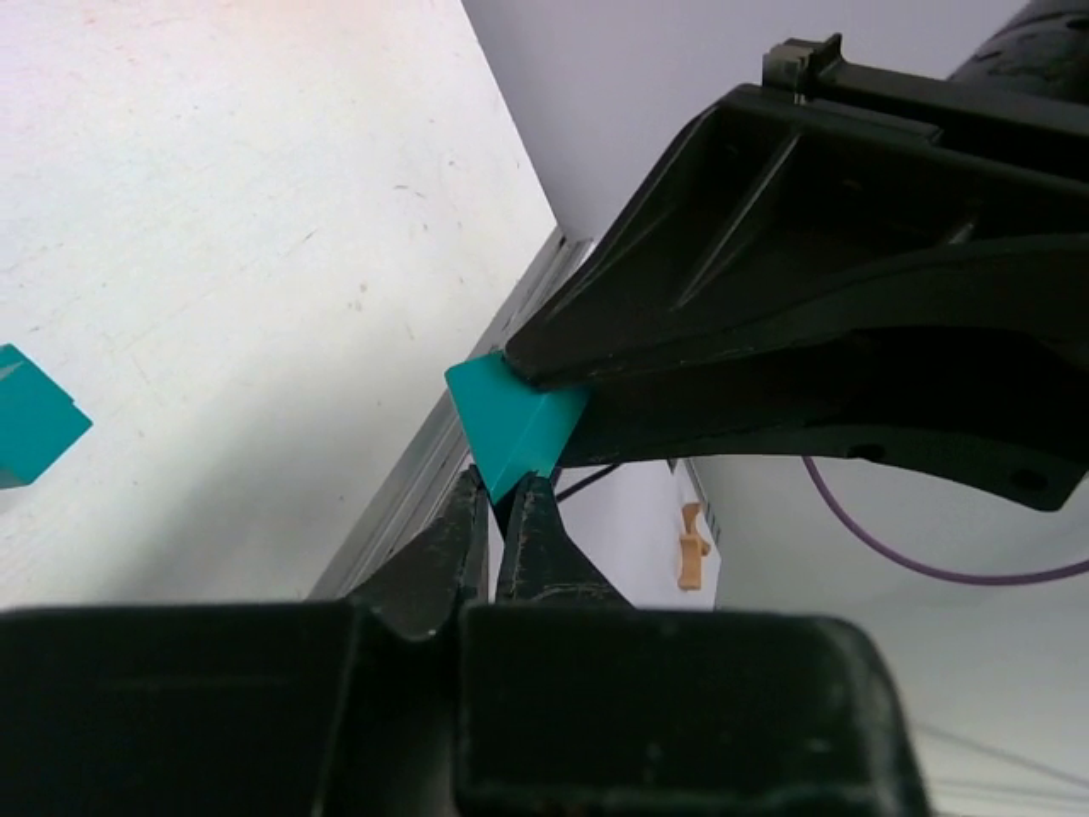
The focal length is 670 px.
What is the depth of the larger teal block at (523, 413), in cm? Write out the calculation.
Physical span: about 2.8 cm
Edges: (496, 353), (550, 470)
Span in pixels = sqrt((550 - 496)^2 + (470 - 353)^2) = 129 px
Distance = focal length * physical span / span in pixels = 670 * 2.8 / 129 = 14.5 cm
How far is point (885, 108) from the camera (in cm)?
13.9
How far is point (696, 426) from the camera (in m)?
0.156
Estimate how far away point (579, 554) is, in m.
0.096
